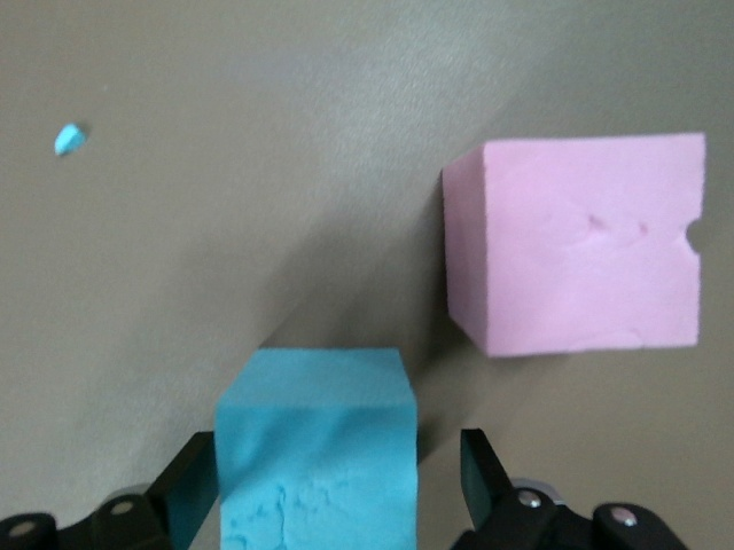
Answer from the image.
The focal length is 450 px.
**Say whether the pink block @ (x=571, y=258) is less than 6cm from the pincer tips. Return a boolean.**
False

